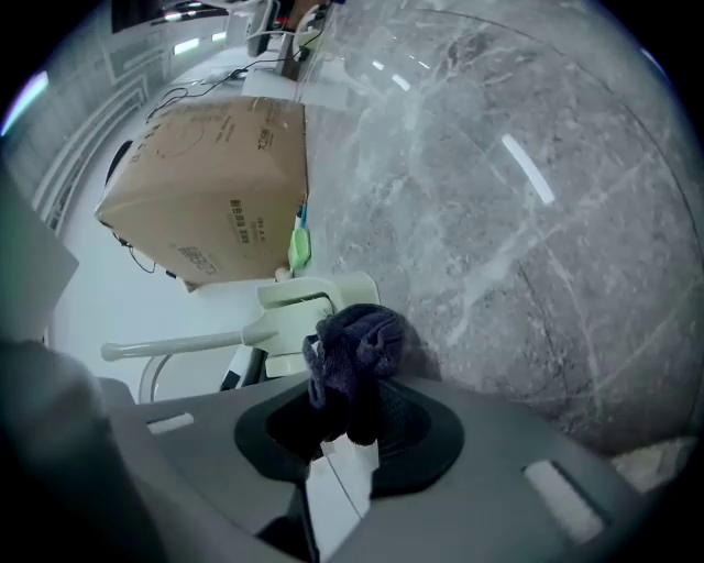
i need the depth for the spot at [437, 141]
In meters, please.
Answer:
0.077 m.
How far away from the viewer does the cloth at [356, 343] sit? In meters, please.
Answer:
0.097 m.
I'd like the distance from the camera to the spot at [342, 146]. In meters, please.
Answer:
0.195 m.
